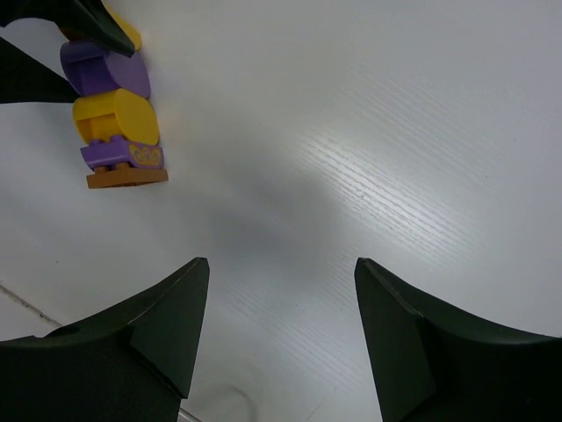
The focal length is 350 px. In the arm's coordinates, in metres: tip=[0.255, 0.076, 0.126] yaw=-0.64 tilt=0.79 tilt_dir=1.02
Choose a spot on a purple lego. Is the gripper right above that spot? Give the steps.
Purple lego: at (94, 69)
Where the gripper would land: (297, 229)
Error right in the image: about -0.134 m
Error up in the image: about 0.115 m
Image right, in the arm's axes = (cos(yaw), sin(yaw)) = (cos(-0.64), sin(-0.64)) = (0.802, -0.597)
Image up, in the arm's axes = (-sin(yaw), cos(yaw)) = (0.597, 0.802)
Move = error right * image right + error up * image up = -0.134 * (0.802, -0.597) + 0.115 * (0.597, 0.802) = (-0.039, 0.172) m
New position = tip + move = (0.255, 0.076) + (-0.039, 0.172) = (0.216, 0.248) m
Length of the move = sqrt((-0.039)^2 + 0.172^2) = 0.176 m
Lined up (within 0.02 m)? 0.176 >= 0.02, so no
